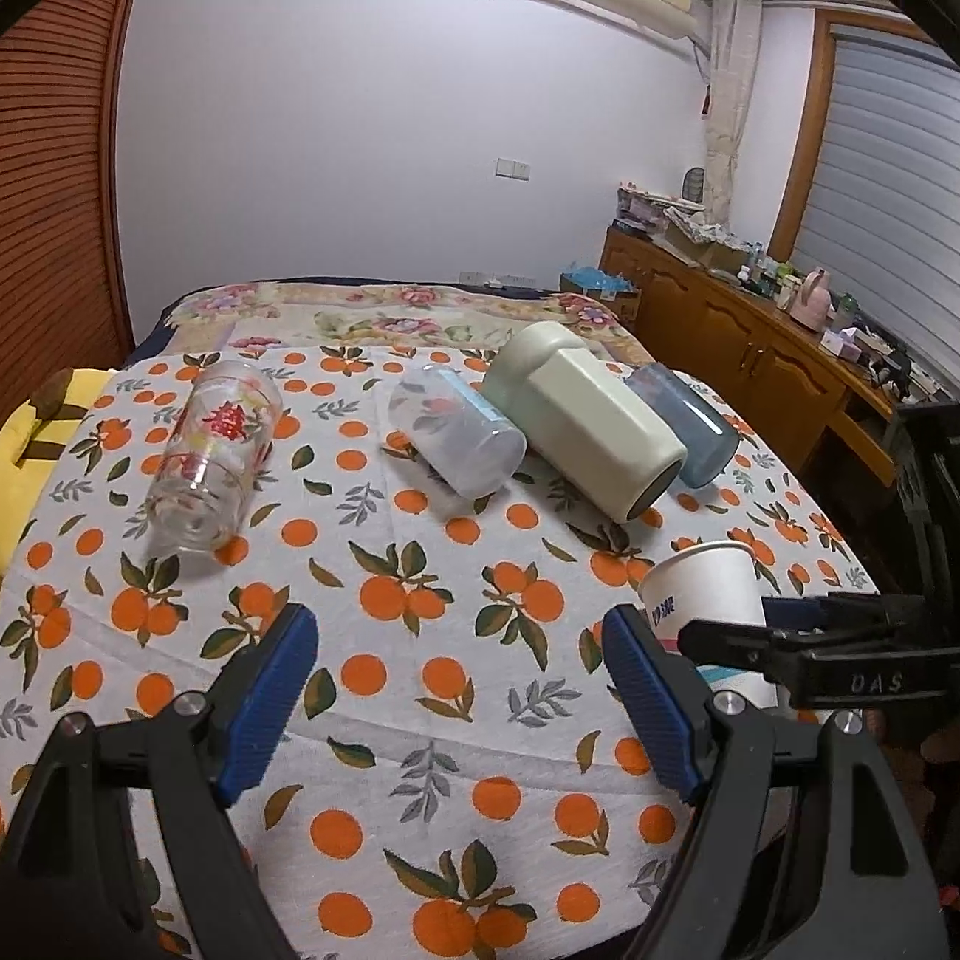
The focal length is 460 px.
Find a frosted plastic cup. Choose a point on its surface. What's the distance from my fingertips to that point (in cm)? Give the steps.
Where the fingertips would meet: pixel (462, 608), depth ~ 13.1 cm
Frosted plastic cup: pixel (456, 428), depth ~ 26.7 cm
Forward = object depth - fingertip depth = 26.7 - 13.1 = 13.6 cm
Right of the fingertips ~ -0.4 cm
Down from the fingertips ~ -7.1 cm
Straight-line distance = sqrt(forward**2 + right**2 + down**2) = sqrt(13.6**2 + (-0.4)**2 + (-7.1)**2) = 15.3 cm
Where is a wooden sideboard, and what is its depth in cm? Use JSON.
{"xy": [706, 328], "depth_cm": 155.1}
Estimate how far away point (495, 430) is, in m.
0.26
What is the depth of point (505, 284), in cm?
221.5
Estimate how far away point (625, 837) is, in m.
0.15
